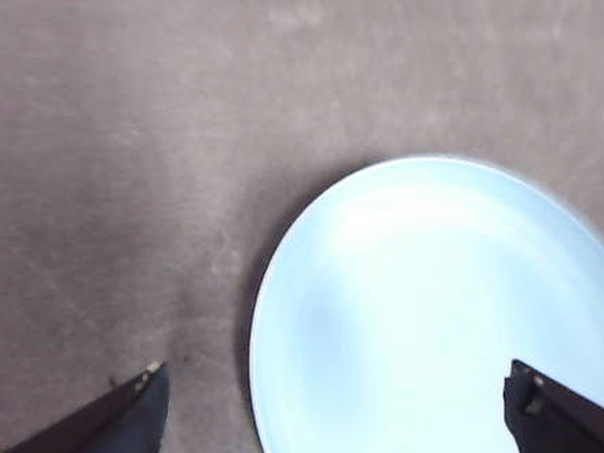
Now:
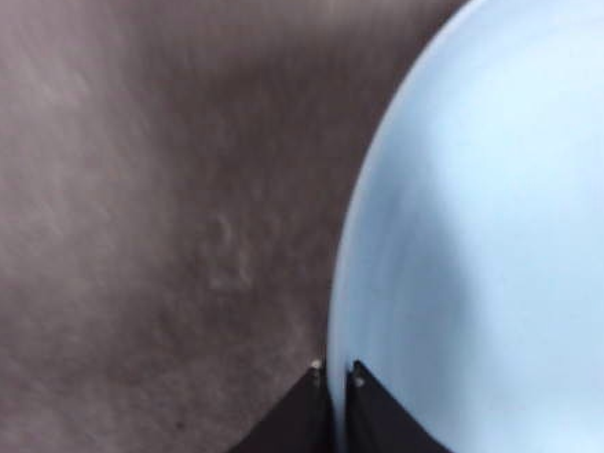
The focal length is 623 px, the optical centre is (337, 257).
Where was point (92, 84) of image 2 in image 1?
[137, 127]
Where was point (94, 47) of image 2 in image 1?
[140, 104]
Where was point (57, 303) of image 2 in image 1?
[99, 266]
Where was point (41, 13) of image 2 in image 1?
[104, 75]
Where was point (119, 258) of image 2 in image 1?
[146, 242]
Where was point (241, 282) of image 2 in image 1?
[230, 270]
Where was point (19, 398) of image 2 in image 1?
[65, 328]
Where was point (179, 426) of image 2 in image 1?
[182, 358]
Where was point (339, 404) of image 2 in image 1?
on the gripper
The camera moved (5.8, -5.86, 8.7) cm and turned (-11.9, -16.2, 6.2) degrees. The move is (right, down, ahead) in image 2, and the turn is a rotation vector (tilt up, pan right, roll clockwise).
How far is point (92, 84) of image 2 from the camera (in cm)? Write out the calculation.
In image 1: (137, 127)
Lens distortion: small
With the camera's turn undone = (137, 127) rotated by (11.9, 16.2, -6.2) degrees = (293, 8)
Parallax in x = 293 - 92 = 201 px
Pixels from centre = 293 - 337 = -44 px
Depth = (focal length · move right - pixels from centre · move ahead) / parallax = (623 · 5.8 - (-44) · 8.7) / 201 = (3613.4 - (-382.8)) / 201 = 3996.2 / 201 = 19.9 cm
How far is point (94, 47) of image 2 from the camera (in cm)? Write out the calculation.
In image 1: (140, 104)
Lens distortion: small
With the camera's turn undone = (140, 104) rotated by (11.9, 16.2, -6.2) degrees = (293, -17)
Parallax in x = 293 - 94 = 199 px
Pixels from centre = 293 - 337 = -44 px
Depth = (focal length · move right - pixels from centre · move ahead) / parallax = (623 · 5.8 - (-44) · 8.7) / 199 = (3613.4 - (-382.8)) / 199 = 3996.2 / 199 = 20.1 cm
